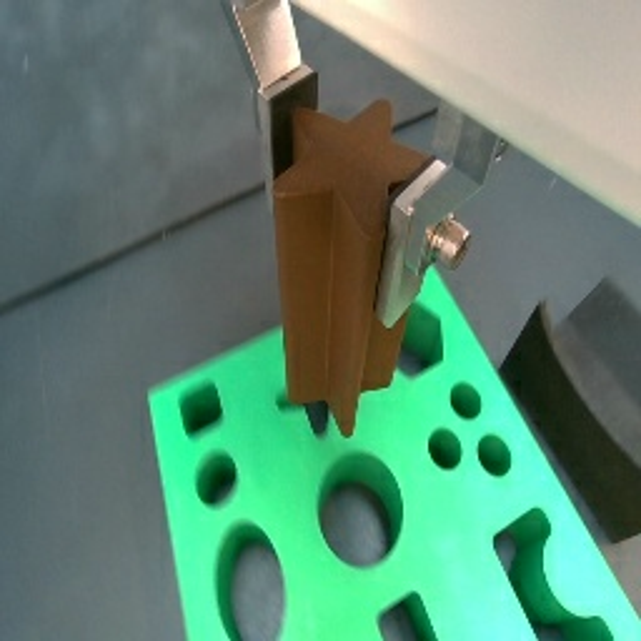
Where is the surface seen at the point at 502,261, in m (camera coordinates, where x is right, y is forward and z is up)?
(0.187, 0.385, 0.046)

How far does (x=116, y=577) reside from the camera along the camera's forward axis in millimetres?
270

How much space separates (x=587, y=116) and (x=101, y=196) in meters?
0.408

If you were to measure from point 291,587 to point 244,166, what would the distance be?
31.6cm

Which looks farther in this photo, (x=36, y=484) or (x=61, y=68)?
(x=61, y=68)

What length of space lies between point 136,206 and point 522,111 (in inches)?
15.41

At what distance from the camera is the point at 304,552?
230 millimetres

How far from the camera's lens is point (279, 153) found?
0.150 meters

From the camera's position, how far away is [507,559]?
0.884ft

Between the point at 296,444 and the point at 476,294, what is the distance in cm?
21.5

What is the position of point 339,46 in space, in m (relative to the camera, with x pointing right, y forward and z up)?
(0.030, 0.449, 0.240)

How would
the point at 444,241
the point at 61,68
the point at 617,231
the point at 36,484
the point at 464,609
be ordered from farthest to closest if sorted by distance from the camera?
the point at 617,231, the point at 61,68, the point at 36,484, the point at 464,609, the point at 444,241

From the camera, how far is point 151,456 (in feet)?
1.006

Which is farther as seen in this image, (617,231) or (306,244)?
(617,231)

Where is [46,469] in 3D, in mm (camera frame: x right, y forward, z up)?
(-208, 303, -86)

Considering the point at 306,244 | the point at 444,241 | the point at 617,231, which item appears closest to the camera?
the point at 444,241

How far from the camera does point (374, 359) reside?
179 mm

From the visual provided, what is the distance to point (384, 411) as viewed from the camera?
0.267 meters

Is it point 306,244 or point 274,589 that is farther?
point 274,589

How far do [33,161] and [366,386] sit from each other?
34.9 centimetres

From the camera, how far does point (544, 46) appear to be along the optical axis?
0.060m

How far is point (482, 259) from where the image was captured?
1.271 ft

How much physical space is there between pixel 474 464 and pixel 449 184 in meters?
0.186
